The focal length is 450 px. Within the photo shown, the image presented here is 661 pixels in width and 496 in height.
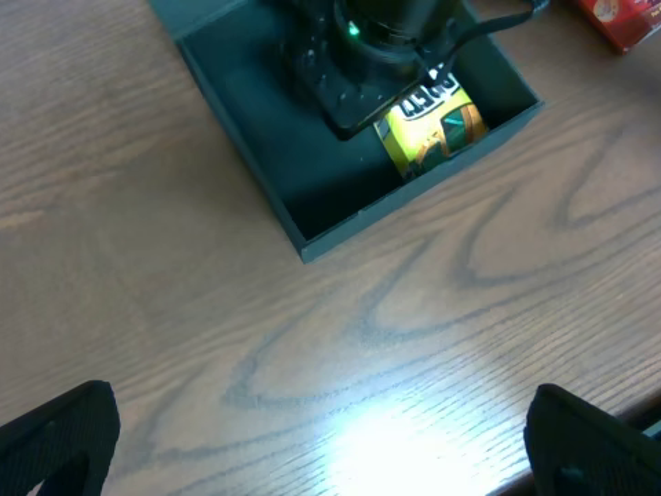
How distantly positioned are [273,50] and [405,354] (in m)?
0.285

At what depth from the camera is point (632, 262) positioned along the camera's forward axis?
379mm

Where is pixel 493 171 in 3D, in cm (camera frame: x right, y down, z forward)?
(14.0, -6.6, 38.8)

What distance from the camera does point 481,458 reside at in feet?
1.154

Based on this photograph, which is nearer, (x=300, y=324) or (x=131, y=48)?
(x=300, y=324)

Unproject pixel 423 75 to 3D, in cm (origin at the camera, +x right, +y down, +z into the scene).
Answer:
(5.2, -9.8, 25.4)

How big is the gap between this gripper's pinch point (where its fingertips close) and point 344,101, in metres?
0.209

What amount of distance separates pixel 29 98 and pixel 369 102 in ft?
1.059

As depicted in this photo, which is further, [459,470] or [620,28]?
[620,28]

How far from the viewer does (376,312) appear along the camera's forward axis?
1.206ft

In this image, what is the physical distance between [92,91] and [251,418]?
31.7cm

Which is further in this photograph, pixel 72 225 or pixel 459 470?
pixel 72 225

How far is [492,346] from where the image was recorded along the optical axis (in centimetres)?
36.5

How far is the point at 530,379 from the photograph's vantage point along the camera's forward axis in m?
0.362

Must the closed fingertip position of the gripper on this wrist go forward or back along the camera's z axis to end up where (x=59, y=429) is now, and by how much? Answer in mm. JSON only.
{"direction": "back", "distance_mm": 20}

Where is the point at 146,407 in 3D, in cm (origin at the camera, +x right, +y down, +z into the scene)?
(-14.7, 12.7, 35.2)

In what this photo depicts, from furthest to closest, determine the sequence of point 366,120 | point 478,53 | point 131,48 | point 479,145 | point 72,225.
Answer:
1. point 131,48
2. point 72,225
3. point 478,53
4. point 479,145
5. point 366,120

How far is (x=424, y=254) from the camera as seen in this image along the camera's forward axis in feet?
1.233

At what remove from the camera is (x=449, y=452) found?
0.352 meters

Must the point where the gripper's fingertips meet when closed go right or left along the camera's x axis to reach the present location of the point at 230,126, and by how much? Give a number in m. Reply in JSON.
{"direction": "left", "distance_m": 0.068}

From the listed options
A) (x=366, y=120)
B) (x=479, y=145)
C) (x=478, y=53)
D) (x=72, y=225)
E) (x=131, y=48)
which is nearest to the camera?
(x=366, y=120)

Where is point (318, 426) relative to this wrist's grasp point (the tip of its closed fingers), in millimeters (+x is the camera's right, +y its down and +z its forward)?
(-6, 107, 257)

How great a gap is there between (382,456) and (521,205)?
0.774ft

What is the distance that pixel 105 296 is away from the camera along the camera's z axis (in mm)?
365

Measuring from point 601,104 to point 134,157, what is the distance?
414mm

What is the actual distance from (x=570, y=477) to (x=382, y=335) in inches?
11.21

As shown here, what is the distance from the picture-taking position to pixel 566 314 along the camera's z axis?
37.1cm
